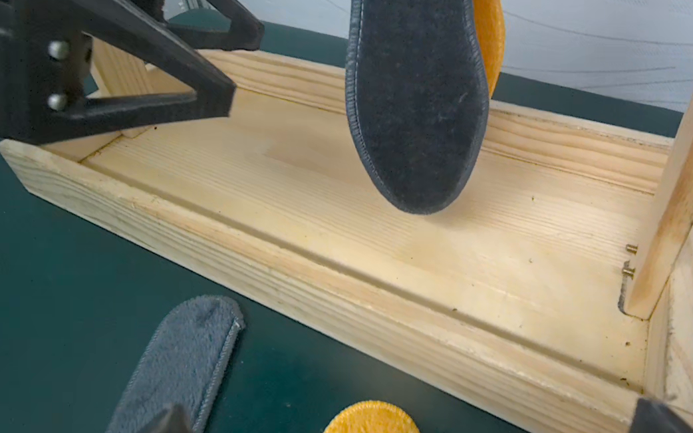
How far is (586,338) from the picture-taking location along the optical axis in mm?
292

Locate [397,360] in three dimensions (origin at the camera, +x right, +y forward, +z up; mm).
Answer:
(35, 294, -85)

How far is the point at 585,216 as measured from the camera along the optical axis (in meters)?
0.365

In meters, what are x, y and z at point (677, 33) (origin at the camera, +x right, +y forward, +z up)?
(0.348, 0.415, 0.179)

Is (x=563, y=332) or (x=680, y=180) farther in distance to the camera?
(x=563, y=332)

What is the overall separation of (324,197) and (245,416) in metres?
0.185

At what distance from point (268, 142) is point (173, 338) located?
22.5 cm

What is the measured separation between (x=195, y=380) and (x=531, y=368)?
0.681ft

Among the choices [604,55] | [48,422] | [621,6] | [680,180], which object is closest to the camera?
[680,180]

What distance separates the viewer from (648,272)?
26.8cm

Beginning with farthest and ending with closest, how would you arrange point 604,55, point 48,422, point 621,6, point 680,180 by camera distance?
point 604,55, point 621,6, point 48,422, point 680,180

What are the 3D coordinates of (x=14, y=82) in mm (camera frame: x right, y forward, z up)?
(-137, 204, 53)

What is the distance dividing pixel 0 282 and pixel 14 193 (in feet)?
0.400

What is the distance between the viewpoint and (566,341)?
292 mm

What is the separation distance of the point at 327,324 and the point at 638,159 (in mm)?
288

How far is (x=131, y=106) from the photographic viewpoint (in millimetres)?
216

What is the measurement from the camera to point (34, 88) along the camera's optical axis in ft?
0.672

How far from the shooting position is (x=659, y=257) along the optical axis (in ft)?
0.846

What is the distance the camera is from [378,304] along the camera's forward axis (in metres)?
0.276

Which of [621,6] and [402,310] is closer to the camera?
[402,310]

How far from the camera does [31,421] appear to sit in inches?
12.38

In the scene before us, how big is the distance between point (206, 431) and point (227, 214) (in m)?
0.178

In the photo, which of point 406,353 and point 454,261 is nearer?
point 406,353
